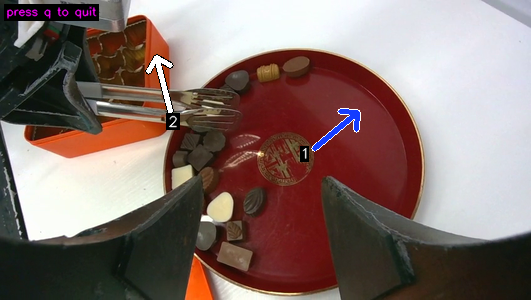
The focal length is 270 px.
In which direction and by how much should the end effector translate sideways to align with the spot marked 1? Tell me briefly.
Just about 12.0 centimetres to the right.
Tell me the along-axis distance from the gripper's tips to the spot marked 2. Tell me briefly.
28.0 centimetres forward.
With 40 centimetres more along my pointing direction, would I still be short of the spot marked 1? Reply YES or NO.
NO
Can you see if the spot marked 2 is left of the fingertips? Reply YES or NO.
YES
